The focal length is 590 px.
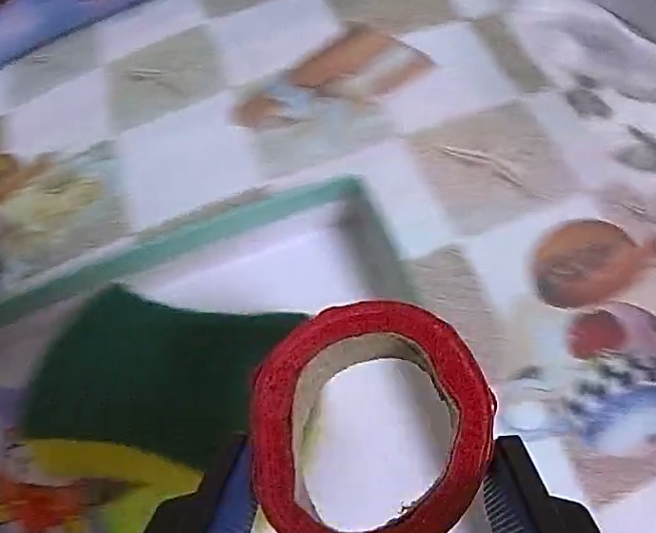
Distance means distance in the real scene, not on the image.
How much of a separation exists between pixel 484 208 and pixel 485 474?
0.534ft

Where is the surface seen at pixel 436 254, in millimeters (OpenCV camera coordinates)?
(46, -5, 244)

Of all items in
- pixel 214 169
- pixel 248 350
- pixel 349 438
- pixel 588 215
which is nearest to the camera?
pixel 248 350

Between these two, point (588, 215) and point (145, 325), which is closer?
point (145, 325)

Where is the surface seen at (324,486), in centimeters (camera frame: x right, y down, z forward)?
(-0.2, 8.1, 20.4)

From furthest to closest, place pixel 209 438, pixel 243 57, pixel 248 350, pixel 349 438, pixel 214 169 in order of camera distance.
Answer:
pixel 243 57
pixel 214 169
pixel 349 438
pixel 248 350
pixel 209 438

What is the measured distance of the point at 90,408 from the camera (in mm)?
173

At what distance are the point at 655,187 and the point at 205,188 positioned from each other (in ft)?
0.705

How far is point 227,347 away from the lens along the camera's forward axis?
0.191 m

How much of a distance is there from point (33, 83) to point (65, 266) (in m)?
0.144

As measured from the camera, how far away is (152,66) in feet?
1.023

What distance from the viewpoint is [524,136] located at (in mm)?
266

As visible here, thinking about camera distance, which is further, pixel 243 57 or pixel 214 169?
pixel 243 57

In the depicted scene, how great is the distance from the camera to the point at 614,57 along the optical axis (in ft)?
0.937

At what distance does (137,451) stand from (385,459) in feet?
0.297

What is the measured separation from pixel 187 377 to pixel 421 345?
0.292ft

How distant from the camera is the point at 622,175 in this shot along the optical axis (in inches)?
9.91

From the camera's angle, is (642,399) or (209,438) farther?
(642,399)

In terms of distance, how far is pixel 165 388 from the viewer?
0.582 ft

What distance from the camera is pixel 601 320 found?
22.2 centimetres

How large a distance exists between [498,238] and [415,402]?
81mm

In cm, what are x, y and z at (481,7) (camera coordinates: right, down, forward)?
(8.7, -15.2, 30.8)

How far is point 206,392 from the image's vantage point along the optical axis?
6.93 inches
